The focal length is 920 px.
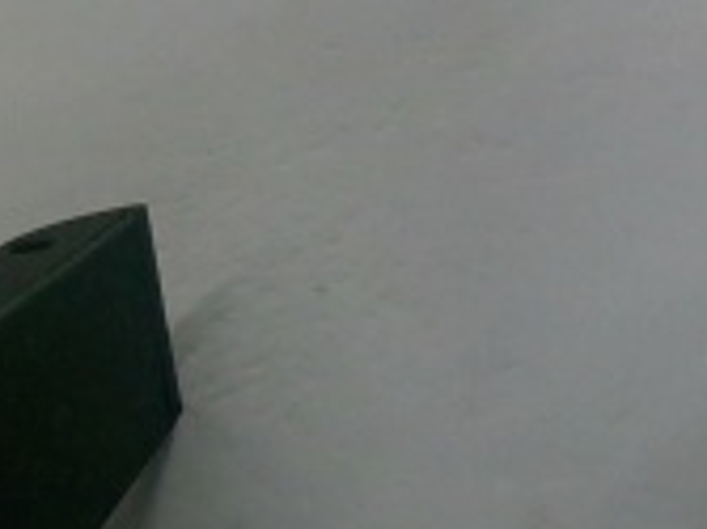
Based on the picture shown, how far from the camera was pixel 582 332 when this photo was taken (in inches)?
3.80

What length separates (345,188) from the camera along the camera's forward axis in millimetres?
109

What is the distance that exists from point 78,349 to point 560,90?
0.204 ft

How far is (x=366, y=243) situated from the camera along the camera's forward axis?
0.106 metres

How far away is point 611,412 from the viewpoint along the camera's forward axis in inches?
3.63

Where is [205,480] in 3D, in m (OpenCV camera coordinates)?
(-0.014, 0.022, 0.098)

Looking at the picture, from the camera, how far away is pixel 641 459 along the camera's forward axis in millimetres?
90

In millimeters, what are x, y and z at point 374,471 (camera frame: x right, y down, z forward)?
(2, 21, 95)

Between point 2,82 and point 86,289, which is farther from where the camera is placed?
point 2,82

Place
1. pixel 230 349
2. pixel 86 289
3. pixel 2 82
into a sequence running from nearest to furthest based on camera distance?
pixel 86 289 → pixel 230 349 → pixel 2 82

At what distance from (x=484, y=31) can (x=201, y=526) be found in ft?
0.217

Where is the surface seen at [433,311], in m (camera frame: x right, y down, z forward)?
(0.009, 0.005, 0.101)

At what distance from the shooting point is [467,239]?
4.08 inches

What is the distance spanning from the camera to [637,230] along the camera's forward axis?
0.100 meters

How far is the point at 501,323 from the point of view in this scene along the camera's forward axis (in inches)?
3.89

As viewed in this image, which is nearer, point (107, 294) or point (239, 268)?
point (107, 294)

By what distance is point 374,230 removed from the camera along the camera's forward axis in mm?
106

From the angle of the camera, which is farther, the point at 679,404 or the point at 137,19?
the point at 137,19

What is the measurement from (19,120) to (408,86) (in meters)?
0.046

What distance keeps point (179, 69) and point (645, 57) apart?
0.057 meters

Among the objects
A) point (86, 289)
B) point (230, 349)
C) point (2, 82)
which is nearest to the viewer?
point (86, 289)
